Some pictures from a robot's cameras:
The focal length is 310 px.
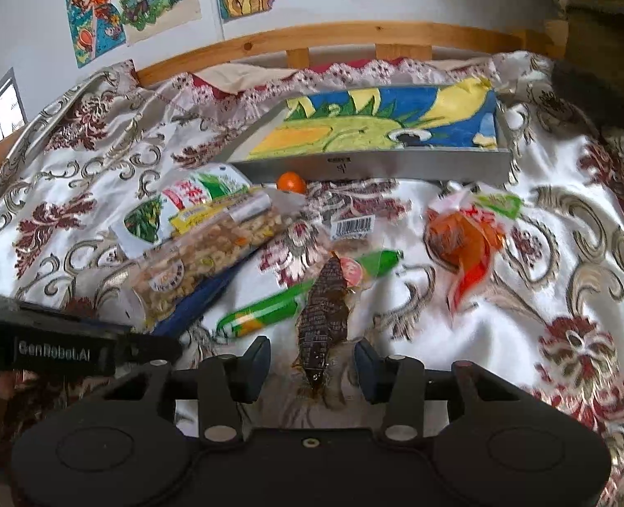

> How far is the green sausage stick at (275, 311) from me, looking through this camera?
19.8 centimetres
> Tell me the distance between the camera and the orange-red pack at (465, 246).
17.8 centimetres
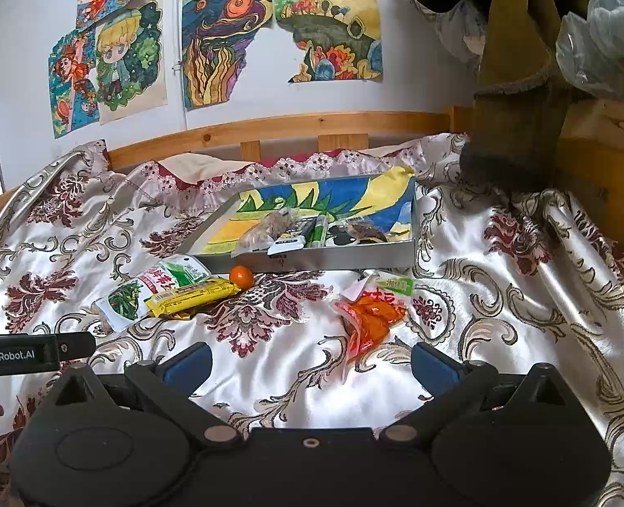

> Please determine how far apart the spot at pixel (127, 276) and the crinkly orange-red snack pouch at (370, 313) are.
40.7 centimetres
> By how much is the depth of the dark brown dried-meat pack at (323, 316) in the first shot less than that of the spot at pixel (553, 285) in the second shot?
5.4 centimetres
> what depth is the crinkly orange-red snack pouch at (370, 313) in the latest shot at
28.6 centimetres
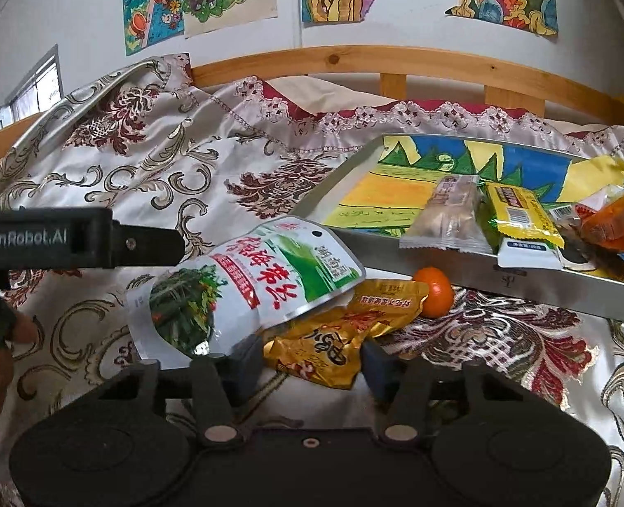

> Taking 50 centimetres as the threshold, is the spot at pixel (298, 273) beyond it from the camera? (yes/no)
no
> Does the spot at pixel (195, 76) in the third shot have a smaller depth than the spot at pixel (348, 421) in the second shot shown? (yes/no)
no
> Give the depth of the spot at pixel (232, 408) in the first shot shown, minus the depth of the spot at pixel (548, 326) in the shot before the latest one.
-15.6 centimetres
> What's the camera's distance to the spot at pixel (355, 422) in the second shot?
19.1 centimetres
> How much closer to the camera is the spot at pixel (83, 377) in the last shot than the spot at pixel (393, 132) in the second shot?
55.0 centimetres
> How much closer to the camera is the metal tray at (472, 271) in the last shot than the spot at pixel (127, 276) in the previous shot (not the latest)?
26.9 centimetres
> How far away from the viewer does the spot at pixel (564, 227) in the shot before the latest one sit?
21.3 centimetres
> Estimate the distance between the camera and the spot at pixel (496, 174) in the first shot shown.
24.1 centimetres
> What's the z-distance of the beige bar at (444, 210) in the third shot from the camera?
20.0 centimetres
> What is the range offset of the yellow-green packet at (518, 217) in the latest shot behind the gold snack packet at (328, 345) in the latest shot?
3.5 centimetres
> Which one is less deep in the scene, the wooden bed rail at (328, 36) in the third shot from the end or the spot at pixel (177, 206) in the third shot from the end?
the spot at pixel (177, 206) in the third shot from the end
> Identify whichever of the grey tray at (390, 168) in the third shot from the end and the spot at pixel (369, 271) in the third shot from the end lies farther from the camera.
the grey tray at (390, 168) in the third shot from the end
